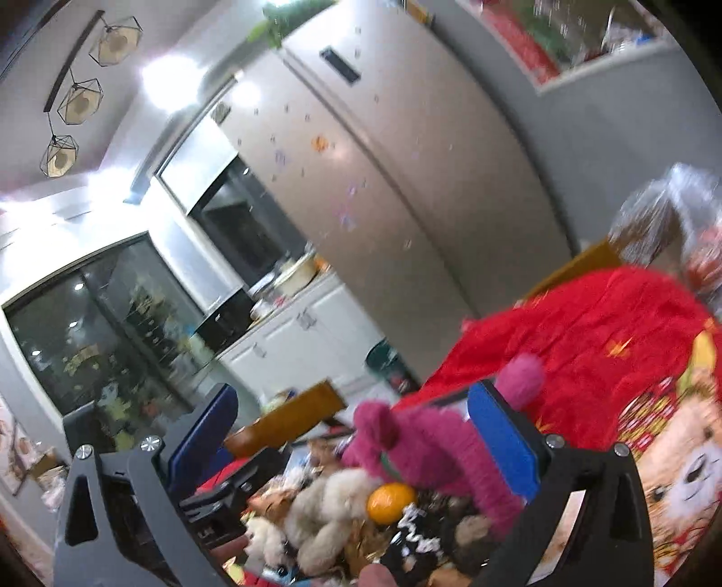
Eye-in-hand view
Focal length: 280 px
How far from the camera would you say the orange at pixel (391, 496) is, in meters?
0.165
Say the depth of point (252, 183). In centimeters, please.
183.1
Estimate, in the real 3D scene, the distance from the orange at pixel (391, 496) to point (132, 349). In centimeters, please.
203.8
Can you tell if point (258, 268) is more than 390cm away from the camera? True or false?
false
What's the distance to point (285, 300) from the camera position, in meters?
1.721
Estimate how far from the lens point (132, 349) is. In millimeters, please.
1456
